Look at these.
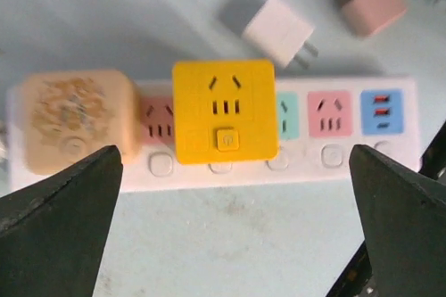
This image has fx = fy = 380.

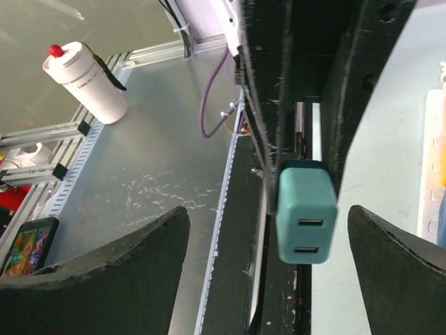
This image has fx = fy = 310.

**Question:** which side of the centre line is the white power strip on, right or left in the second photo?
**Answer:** Right.

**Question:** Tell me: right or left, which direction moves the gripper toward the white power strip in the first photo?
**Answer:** Right.

